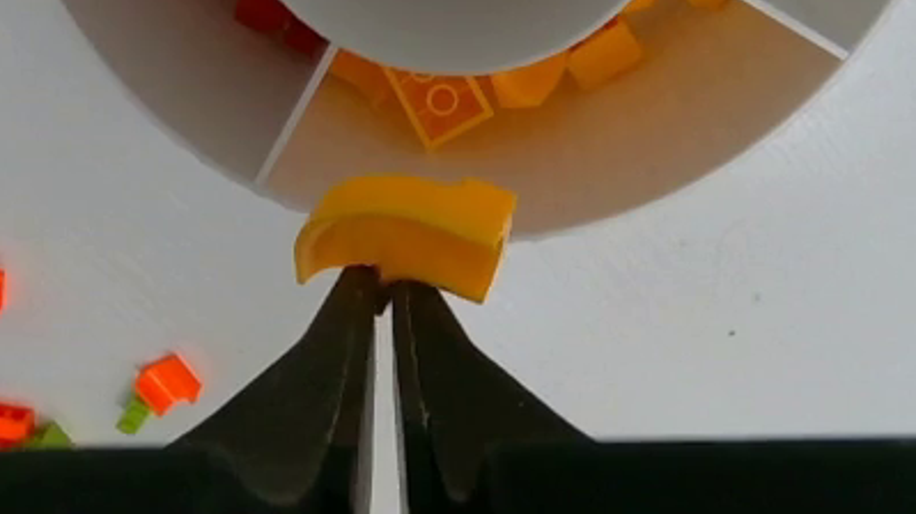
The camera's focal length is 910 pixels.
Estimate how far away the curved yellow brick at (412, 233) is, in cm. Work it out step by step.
True span ≈ 2.9 cm
Edges: (309, 221), (503, 244)
Span in pixels = √((503 − 309)² + (244 − 221)²) = 195 px
Distance from the camera = focal length × true span ÷ span in pixels = 910 × 2.9 ÷ 195 = 13.5 cm
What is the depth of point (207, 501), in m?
0.037
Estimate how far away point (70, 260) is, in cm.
29.5
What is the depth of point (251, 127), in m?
0.175
